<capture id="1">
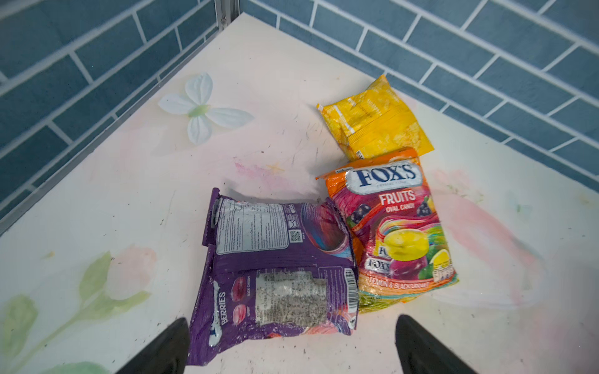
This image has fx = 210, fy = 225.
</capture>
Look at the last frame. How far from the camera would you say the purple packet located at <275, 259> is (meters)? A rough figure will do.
0.17
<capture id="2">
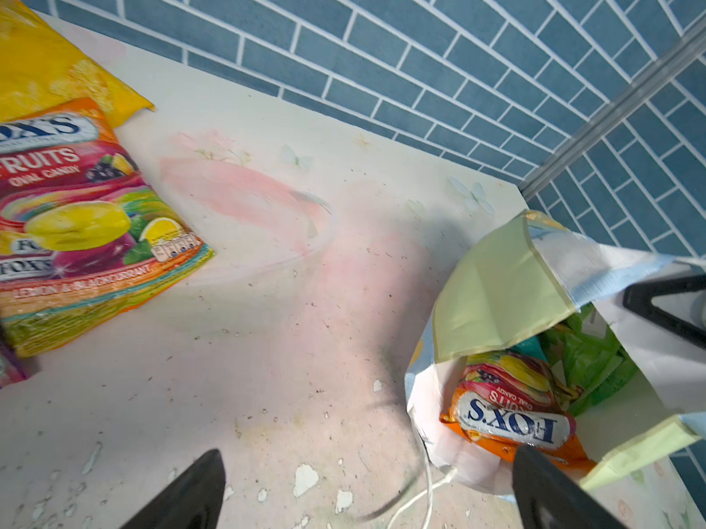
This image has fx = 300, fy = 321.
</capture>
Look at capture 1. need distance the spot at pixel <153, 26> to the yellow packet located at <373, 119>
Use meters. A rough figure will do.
0.33
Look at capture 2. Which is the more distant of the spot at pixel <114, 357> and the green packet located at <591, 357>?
green packet located at <591, 357>
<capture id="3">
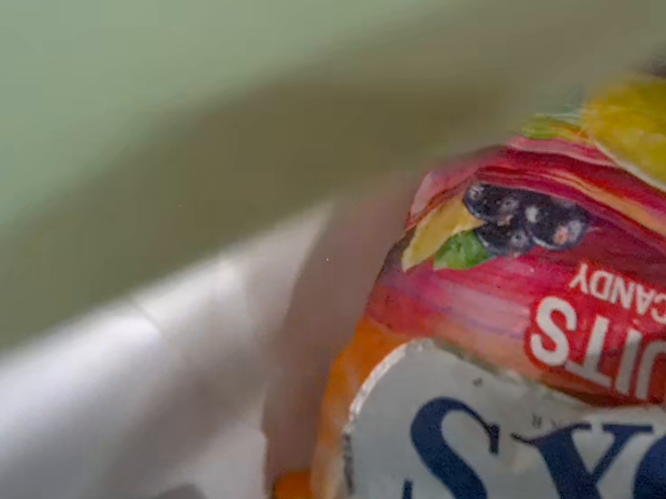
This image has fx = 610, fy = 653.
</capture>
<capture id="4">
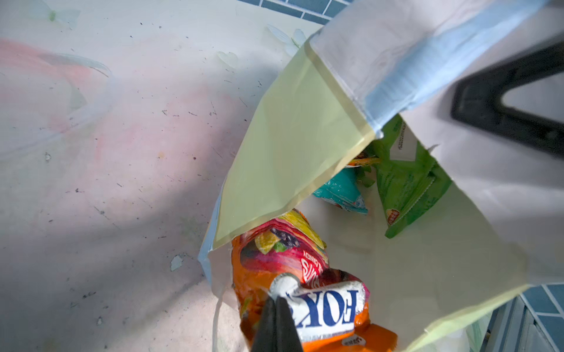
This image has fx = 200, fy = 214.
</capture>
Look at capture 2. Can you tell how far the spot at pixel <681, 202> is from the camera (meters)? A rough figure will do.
0.53
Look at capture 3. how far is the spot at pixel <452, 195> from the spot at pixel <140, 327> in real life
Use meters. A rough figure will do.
0.06
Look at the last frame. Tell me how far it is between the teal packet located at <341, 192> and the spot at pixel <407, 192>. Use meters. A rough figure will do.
0.06
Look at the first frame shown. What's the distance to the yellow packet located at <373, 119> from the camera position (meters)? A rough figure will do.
0.27
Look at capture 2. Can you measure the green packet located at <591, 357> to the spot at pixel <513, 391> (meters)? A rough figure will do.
0.09
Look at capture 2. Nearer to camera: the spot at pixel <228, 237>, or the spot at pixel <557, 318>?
spot at pixel <557, 318>
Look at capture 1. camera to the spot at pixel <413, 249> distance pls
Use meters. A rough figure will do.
0.21
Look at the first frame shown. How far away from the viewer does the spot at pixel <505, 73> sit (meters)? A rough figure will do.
0.31
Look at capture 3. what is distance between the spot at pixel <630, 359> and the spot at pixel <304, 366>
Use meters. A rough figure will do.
0.07
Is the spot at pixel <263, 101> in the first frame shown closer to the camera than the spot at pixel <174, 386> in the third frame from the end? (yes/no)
No.
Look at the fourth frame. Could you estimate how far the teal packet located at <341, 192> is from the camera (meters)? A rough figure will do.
0.23
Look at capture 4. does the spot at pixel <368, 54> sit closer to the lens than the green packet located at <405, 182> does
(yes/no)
Yes.
